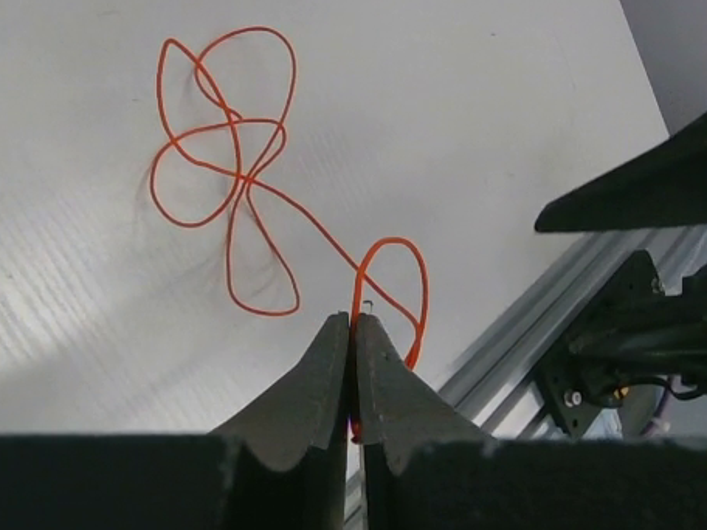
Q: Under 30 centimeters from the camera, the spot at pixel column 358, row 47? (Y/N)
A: N.
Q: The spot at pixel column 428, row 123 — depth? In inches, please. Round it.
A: Its depth is about 17 inches.
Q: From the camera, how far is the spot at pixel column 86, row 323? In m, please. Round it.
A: I'd estimate 0.27 meters.
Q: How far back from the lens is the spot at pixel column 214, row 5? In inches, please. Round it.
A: Roughly 13 inches from the viewpoint.
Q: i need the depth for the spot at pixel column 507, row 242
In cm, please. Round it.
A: The spot at pixel column 507, row 242 sits about 46 centimeters away.
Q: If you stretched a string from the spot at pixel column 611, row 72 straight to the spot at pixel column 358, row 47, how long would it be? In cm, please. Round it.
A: approx 31 centimeters
